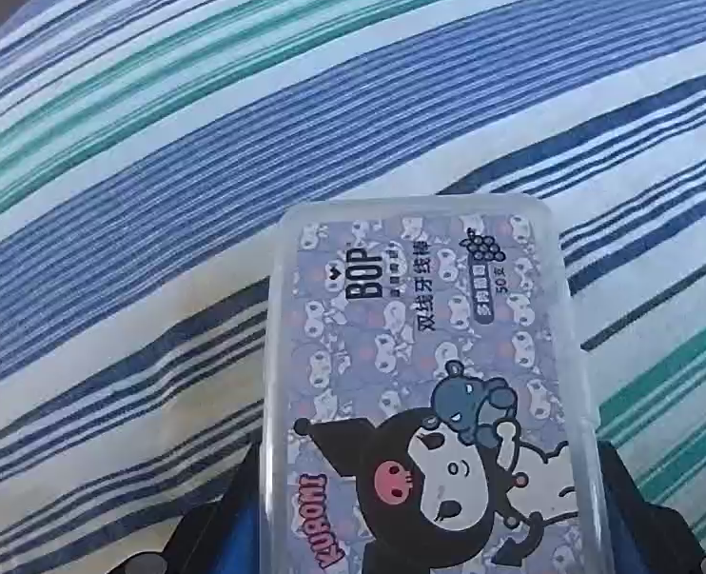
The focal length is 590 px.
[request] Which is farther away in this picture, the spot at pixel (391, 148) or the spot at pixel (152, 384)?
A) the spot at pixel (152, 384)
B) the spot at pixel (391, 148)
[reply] B
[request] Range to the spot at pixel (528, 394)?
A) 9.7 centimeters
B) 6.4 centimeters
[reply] A
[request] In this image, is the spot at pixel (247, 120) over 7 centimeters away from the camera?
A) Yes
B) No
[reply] A
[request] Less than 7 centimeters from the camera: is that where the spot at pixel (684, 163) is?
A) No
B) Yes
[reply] A
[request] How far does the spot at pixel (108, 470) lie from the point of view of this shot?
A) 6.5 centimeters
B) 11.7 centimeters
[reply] B
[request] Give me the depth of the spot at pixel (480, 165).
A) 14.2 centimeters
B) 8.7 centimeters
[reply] A
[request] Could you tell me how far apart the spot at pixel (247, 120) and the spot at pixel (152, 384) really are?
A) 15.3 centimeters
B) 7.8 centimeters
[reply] B
